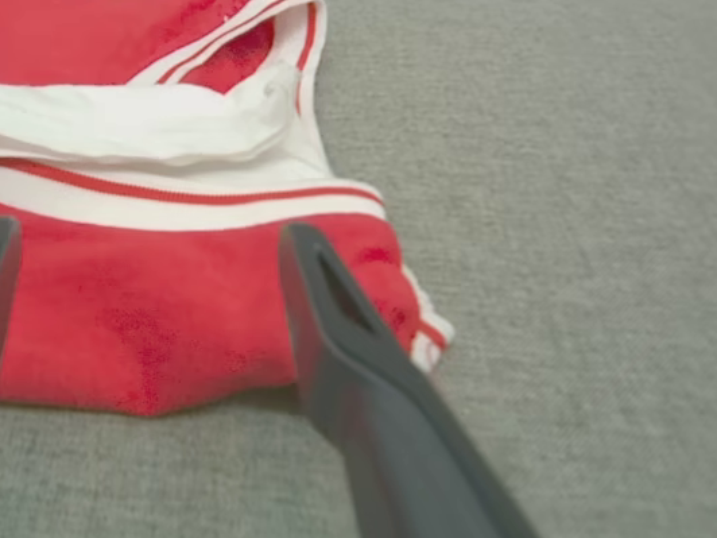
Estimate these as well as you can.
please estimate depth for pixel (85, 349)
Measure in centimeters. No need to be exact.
13 cm
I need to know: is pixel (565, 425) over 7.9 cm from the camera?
yep
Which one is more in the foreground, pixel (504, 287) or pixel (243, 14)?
pixel (504, 287)
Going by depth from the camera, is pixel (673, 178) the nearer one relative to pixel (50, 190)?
nope
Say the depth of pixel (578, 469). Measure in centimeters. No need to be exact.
14 cm
